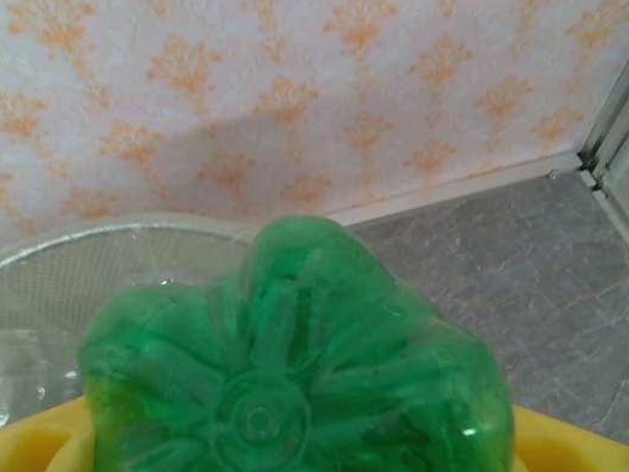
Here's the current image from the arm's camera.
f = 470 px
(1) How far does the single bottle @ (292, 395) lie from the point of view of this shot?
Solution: 2.3 inches
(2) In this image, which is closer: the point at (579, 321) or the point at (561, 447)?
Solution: the point at (561, 447)
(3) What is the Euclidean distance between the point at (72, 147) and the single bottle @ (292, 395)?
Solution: 16.2 inches
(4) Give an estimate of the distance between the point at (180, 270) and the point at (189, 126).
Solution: 8.7 inches
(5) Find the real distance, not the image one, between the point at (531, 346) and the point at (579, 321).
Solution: 2.1 inches
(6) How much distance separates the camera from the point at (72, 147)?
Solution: 15.7 inches
